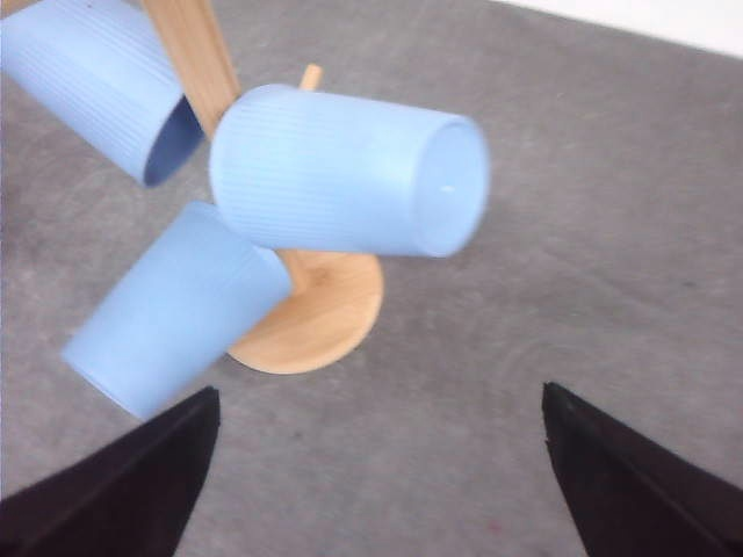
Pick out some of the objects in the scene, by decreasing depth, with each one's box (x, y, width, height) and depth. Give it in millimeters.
light blue cup: [63, 202, 228, 217]; 272 mm
light blue cup: [2, 0, 200, 186]; 242 mm
light blue cup: [210, 85, 279, 171]; 219 mm

